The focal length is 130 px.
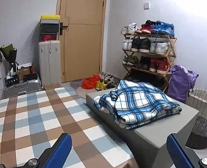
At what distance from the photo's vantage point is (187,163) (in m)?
0.056

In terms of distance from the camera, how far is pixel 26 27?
1.601 meters

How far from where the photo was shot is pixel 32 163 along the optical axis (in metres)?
0.061

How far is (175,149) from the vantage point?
0.077 metres

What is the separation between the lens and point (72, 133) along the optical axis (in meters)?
0.362

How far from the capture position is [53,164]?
0.069 meters

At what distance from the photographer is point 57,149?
8.0 cm

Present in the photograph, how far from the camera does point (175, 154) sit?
7.5 centimetres
